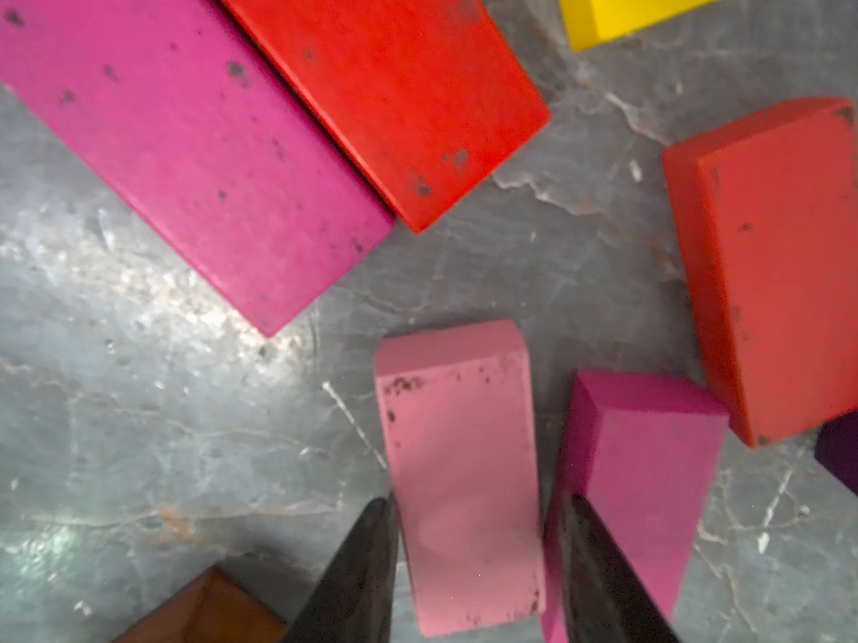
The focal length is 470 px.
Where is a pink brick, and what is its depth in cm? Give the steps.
Pixel: (78, 6)
Edges: (99, 176), (240, 35)
Apparent span = √((240 - 99)² + (176 - 35)²) = 199 px
Real span ≈ 2.9 cm
Depth = focal length · real span / apparent span = 470 · 2.9 / 199 = 6.8 cm
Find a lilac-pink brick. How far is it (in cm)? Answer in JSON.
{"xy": [646, 427], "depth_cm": 9.3}
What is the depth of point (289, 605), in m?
0.112
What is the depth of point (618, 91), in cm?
8.9
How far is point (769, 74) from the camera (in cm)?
9.2
